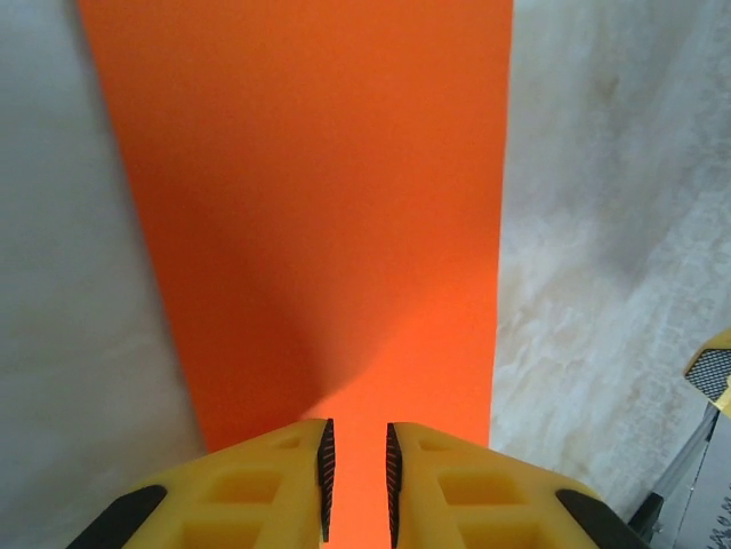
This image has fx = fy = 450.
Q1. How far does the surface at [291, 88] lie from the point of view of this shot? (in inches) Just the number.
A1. 3.2

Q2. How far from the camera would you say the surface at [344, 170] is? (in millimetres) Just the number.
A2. 93

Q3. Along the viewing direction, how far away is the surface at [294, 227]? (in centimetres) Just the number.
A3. 8.9

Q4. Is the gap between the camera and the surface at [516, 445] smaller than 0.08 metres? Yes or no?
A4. no

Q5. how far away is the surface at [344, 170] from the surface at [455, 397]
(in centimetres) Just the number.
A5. 8.8

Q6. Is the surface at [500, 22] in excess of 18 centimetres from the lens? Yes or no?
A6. no

